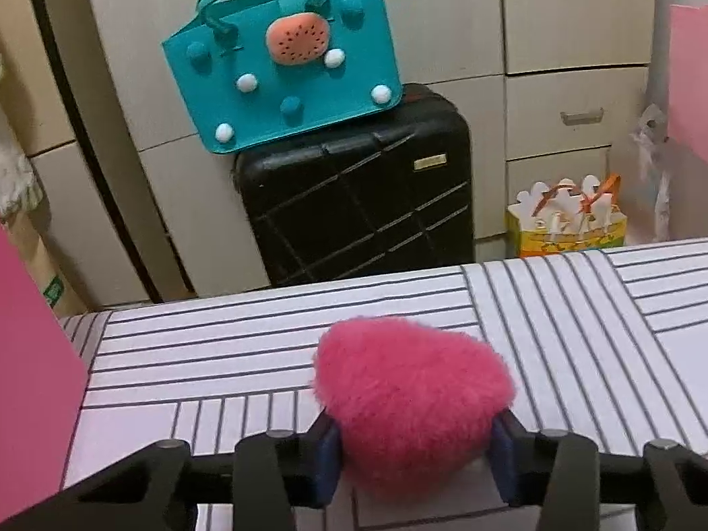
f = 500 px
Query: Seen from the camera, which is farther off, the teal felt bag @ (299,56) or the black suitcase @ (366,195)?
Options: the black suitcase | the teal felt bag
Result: the black suitcase
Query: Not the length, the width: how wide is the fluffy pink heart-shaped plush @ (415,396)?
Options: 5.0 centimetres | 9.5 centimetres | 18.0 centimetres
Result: 5.0 centimetres
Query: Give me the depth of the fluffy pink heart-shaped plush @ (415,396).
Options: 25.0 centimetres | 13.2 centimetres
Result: 13.2 centimetres
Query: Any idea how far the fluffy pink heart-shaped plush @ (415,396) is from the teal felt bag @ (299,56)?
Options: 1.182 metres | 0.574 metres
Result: 0.574 metres
